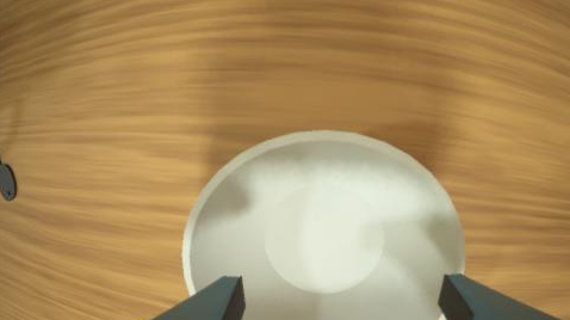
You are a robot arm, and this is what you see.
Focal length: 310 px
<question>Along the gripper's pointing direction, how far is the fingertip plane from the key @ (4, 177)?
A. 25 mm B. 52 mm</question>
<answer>B</answer>
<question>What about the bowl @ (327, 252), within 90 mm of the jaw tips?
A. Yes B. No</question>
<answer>A</answer>
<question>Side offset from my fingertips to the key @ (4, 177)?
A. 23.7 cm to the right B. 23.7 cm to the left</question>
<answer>B</answer>
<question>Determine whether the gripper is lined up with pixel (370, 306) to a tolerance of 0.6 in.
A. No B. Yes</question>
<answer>A</answer>
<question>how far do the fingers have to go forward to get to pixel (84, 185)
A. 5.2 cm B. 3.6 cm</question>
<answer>A</answer>
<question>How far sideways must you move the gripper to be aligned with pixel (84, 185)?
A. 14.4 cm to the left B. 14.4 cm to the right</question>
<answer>A</answer>
